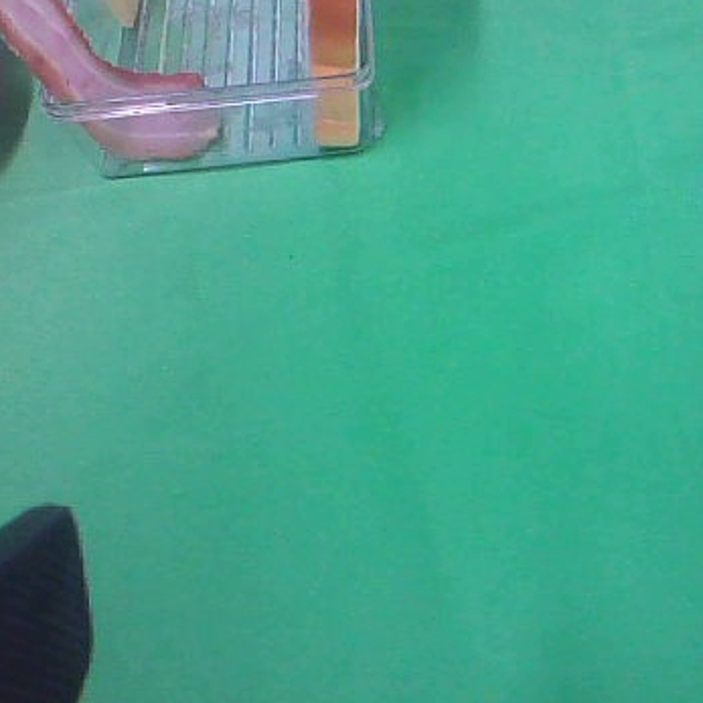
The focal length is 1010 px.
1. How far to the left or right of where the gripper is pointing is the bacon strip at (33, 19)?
Just about 0.147 m left.
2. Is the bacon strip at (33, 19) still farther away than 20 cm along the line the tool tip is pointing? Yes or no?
Yes
